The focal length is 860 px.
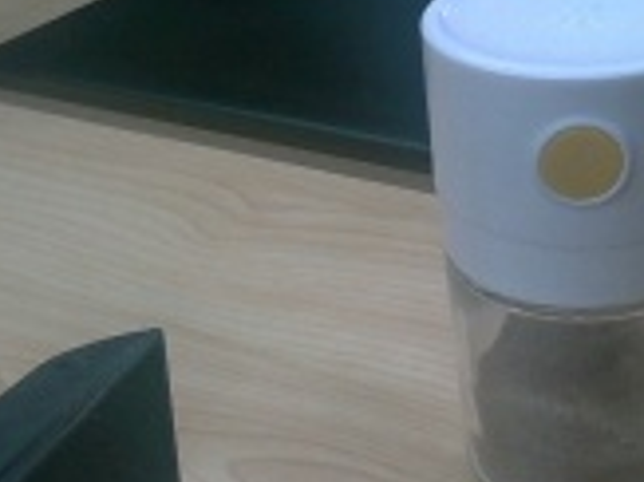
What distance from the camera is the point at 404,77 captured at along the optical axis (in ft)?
1.460

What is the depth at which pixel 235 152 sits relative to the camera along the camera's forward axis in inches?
16.61

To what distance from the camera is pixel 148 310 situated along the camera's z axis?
32.5cm

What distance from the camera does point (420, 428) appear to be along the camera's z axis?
25.0 cm

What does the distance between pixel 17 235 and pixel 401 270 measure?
0.168 m

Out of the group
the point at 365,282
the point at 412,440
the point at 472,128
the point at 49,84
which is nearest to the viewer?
the point at 472,128

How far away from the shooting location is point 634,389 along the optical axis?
17.2cm

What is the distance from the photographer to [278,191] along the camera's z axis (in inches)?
15.13

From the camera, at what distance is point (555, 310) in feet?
0.527

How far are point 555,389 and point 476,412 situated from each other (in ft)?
0.098

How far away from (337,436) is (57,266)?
158 millimetres

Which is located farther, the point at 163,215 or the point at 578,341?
the point at 163,215

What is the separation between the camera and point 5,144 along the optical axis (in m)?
0.468

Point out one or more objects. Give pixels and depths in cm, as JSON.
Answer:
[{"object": "black two-tier metal rack", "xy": [239, 37], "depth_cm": 52.1}]

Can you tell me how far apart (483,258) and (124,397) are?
0.094m

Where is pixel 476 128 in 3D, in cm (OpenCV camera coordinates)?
(2.7, -1.9, 14.8)

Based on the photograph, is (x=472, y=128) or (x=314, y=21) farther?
(x=314, y=21)

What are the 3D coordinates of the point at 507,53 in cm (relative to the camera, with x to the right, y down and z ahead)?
(3.1, -3.1, 14.2)
